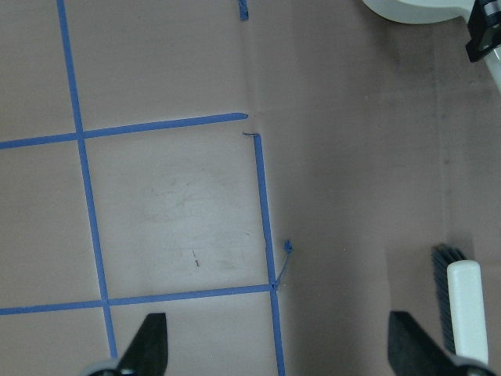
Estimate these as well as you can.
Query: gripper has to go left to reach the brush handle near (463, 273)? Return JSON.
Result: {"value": false}
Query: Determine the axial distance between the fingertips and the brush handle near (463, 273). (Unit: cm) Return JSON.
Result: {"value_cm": 27}
